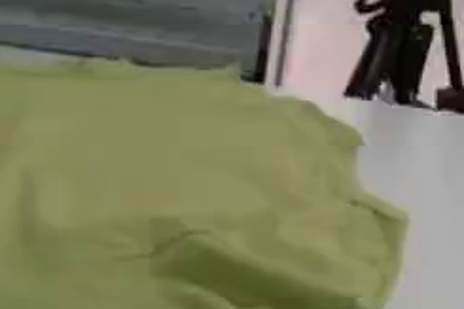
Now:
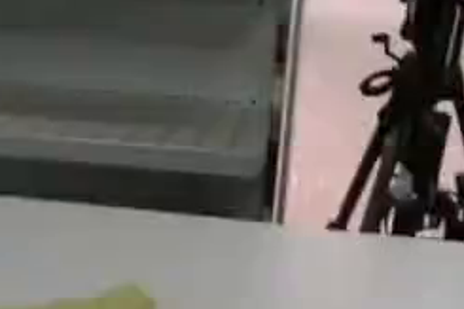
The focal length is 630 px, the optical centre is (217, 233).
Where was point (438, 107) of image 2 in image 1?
[423, 18]
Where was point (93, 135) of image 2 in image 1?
[97, 29]
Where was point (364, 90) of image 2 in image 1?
[358, 7]
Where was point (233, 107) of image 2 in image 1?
[231, 19]
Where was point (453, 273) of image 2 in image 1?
[407, 123]
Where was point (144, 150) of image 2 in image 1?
[145, 45]
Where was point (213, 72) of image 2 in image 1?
out of view
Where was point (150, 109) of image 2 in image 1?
[152, 13]
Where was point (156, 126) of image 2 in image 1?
[157, 26]
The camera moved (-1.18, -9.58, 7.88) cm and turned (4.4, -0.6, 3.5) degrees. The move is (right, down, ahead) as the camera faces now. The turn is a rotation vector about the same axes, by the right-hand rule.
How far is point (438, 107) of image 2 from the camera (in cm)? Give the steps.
Same point in image 1: (423, 18)
Lens distortion: small
Without the rotation = (423, 18) rotated by (-4.4, 0.6, -3.5) degrees = (414, 58)
Parallax in y = 58 - 107 = -49 px
Pixels from centre = 58 - 233 = -175 px
Depth = (focal length × move down - pixels from centre × move ahead) / parallax = (630 × (-9.58) - (-175) × 7.88) / (-49) = (-6035.4 - (-1379)) / (-49) = -4656.4 / (-49) = 95.0 cm
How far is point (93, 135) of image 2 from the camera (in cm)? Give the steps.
Same point in image 1: (97, 29)
Lens distortion: small
Without the rotation = (97, 29) rotated by (-4.4, 0.6, -3.5) degrees = (96, 89)
Parallax in y = 89 - 135 = -46 px
Pixels from centre = 89 - 233 = -144 px
Depth = (focal length × move down - pixels from centre × move ahead) / parallax = (630 × (-9.58) - (-144) × 7.88) / (-46) = (-6035.4 - (-1134.72)) / (-46) = -4900.68 / (-46) = 106.5 cm
